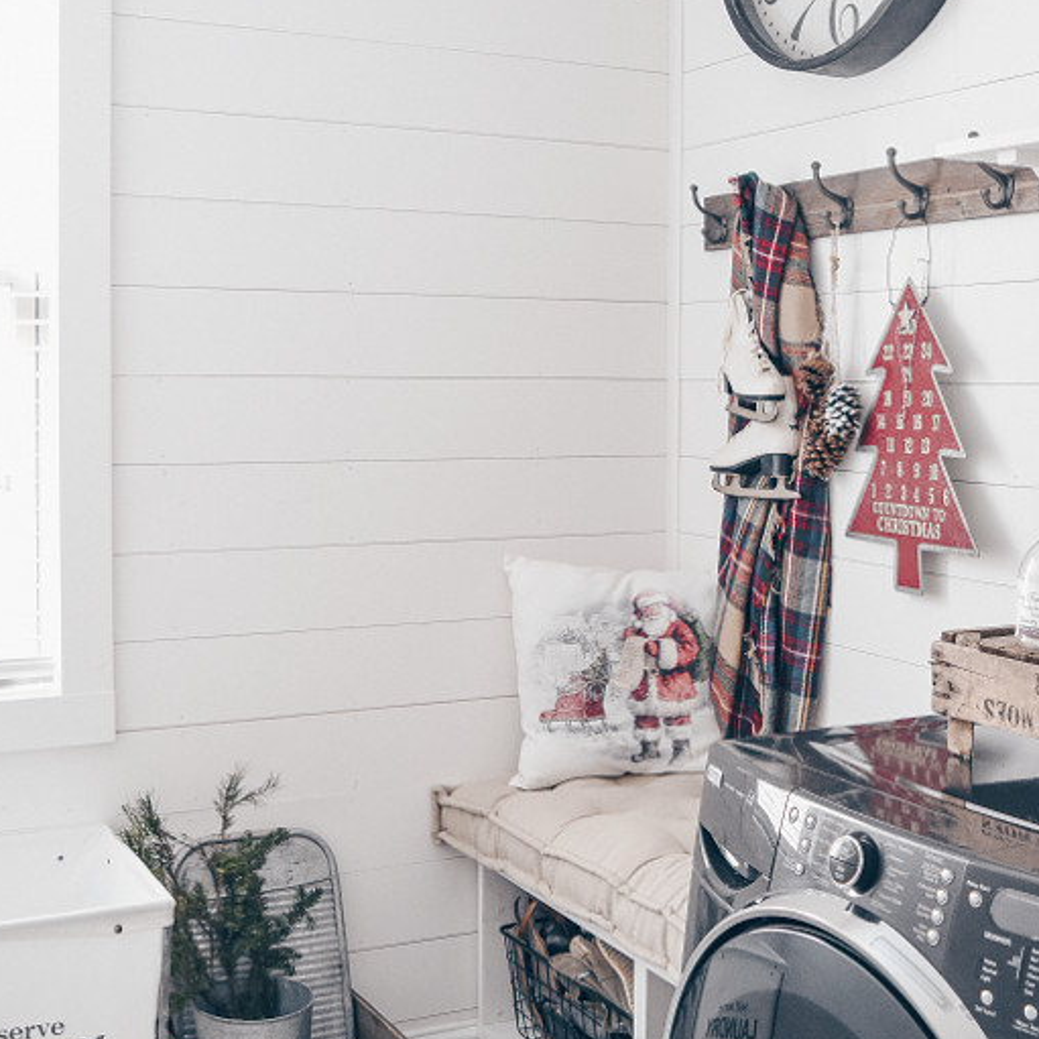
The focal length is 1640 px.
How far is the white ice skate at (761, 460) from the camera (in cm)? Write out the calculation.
Edges: (713, 460), (796, 459)
True size ≈ 13.5 cm
Apparent size = √((796 - 713)² + (460 - 459)²) = 83 px
Distance = focal length × true size / apparent size = 1640 × 13.5 / 83 = 266.7 cm
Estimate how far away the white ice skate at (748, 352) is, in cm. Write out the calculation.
Edges: (729, 298), (788, 409)
True size ≈ 20.2 cm
Apparent size = √((788 - 729)² + (409 - 298)²) = 126 px
Distance = focal length × true size / apparent size = 1640 × 20.2 / 126 = 262.9 cm
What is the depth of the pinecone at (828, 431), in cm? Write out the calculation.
Edges: (847, 382), (817, 478)
True size ≈ 15.3 cm
Apparent size = √((847 - 817)² + (478 - 382)²) = 101 px
Distance = focal length × true size / apparent size = 1640 × 15.3 / 101 = 248.4 cm
